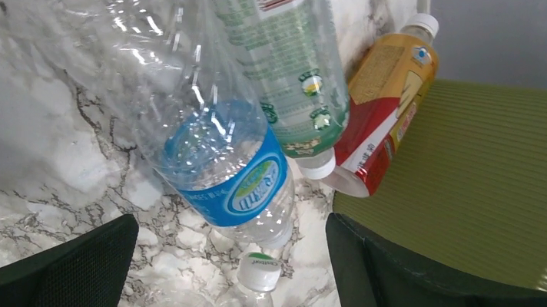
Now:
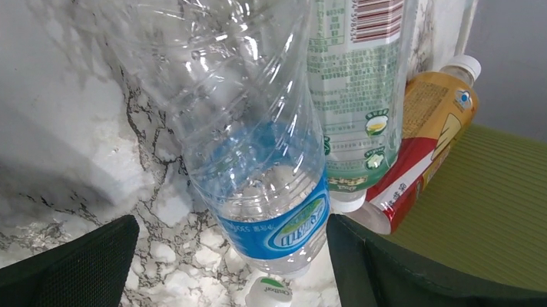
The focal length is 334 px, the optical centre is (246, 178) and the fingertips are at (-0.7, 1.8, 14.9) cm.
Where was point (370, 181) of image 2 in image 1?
[326, 142]
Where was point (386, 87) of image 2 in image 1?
[308, 48]
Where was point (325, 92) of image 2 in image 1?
[254, 62]
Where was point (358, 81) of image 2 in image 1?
[280, 47]
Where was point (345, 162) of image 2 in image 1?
[294, 126]
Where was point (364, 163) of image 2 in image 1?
[312, 125]
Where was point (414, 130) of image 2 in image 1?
[376, 92]
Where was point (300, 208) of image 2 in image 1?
[248, 170]
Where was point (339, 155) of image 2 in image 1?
[287, 120]
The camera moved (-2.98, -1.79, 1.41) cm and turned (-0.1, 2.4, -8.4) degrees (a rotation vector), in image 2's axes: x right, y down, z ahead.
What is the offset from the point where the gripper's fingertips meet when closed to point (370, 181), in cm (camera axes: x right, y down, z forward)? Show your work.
Match in image 1: (326, 142)
Lens distortion: small
Without the rotation = (326, 142) rotated by (0.1, -2.4, 8.4) degrees = (316, 153)
Shift in x = 316 − 370 = -54 px
Pixels from centre = 316 − 246 = 70 px
Depth = (focal length × move right − pixels from centre × move ahead) ÷ shift = (334 × (-2.98) − 70 × 1.41) ÷ (-54) = (-995.32 − 98.7) ÷ (-54) = -1094.02 ÷ (-54) = 20.3 cm
Right of the camera = (x − centre x) × depth ÷ focal length = (370 − 246) × 20.3 ÷ 334 = 7.5 cm
Down from the camera = (y − centre y) × depth ÷ focal length = (181 − 178) × 20.3 ÷ 334 = 0.2 cm
Offset = (right, down, depth) − fingertips = (7.5, 0.2, 20.3) − (-0.7, 1.8, 14.9) = (8.2, -1.6, 5.4) cm
Is that point where the fingertips would close? no
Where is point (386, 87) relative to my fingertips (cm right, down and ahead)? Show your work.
Match in image 1: (308, 48)
Lens distortion: small
Without the rotation = (308, 48) rotated by (0.1, -2.4, 8.4) degrees = (312, 58)
Shift in x = 312 − 386 = -74 px
Pixels from centre = 312 − 246 = 66 px
Depth = (focal length × move right − pixels from centre × move ahead) ÷ shift = (334 × (-2.98) − 66 × 1.41) ÷ (-74) = (-995.32 − 93.06) ÷ (-74) = -1088.38 ÷ (-74) = 14.7 cm
Right of the camera = (x − centre x) × depth ÷ focal length = (386 − 246) × 14.7 ÷ 334 = 6.2 cm
Down from the camera = (y − centre y) × depth ÷ focal length = (87 − 178) × 14.7 ÷ 334 = -4.0 cm
Offset = (right, down, depth) − fingertips = (6.2, -4.0, 14.7) − (-0.7, 1.8, 14.9) = (6.9, -5.8, -0.2) cm
Is that point where the fingertips would close? no
